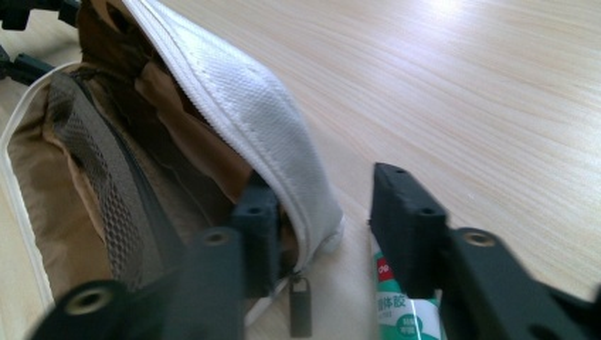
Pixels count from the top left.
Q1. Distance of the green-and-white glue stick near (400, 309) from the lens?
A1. roughly 125 mm

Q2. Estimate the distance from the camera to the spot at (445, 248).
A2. roughly 72 mm

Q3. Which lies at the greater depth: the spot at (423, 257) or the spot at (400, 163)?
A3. the spot at (400, 163)

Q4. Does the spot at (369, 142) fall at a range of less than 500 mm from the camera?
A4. yes

